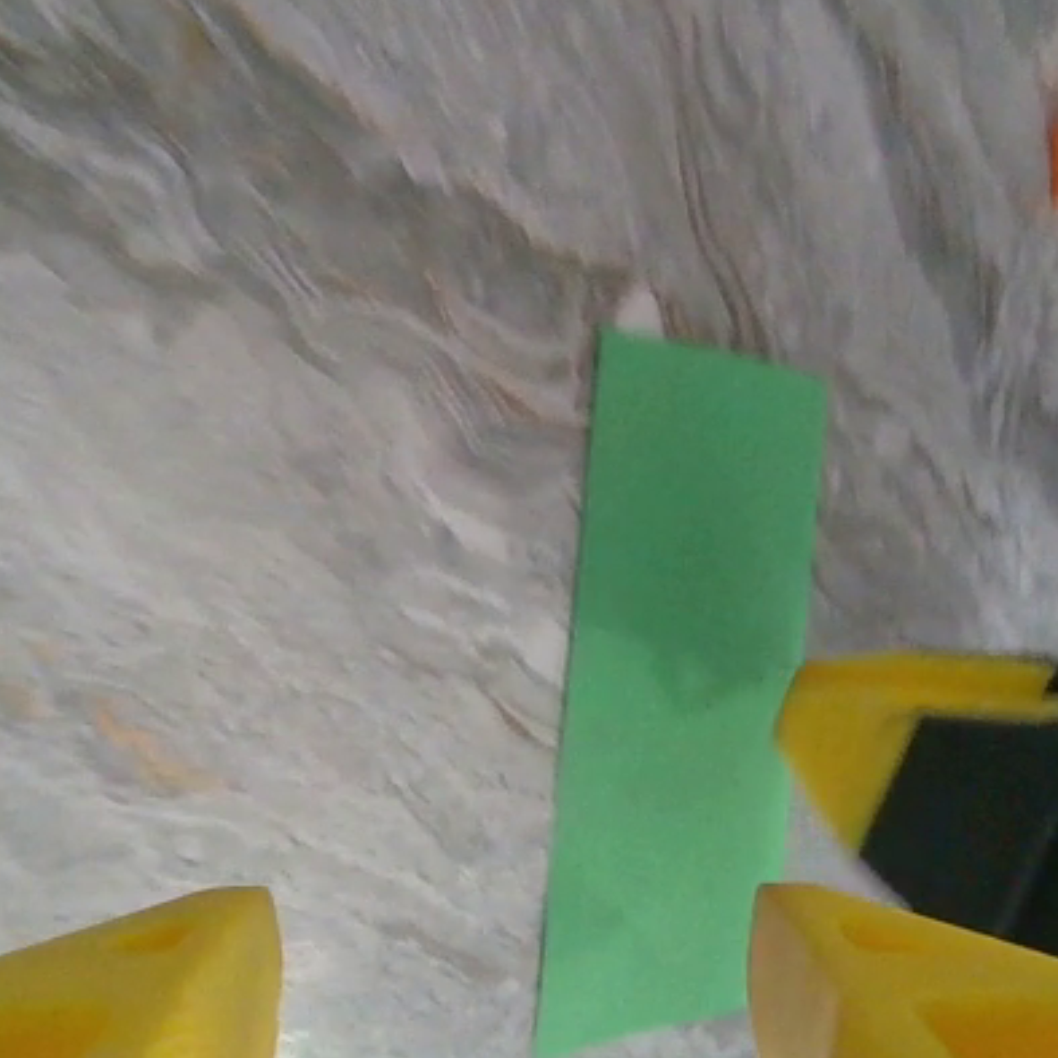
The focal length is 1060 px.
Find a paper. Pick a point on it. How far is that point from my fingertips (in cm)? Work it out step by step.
Where the fingertips would meet: at (511, 945), depth ≈ 9.3 cm
Paper: at (686, 683), depth ≈ 30.9 cm
Ahead = object depth - fingertip depth = 30.9 - 9.3 = 21.6 cm
Right of the fingertips ≈ 5.4 cm
Down from the fingertips ≈ 0.4 cm
Straight-line distance = √(ahead² + right² + down²) = √(21.6² + 5.4² + 0.4²) = 22.3 cm
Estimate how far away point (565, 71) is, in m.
0.262
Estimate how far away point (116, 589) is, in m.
0.200
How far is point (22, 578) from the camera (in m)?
0.189
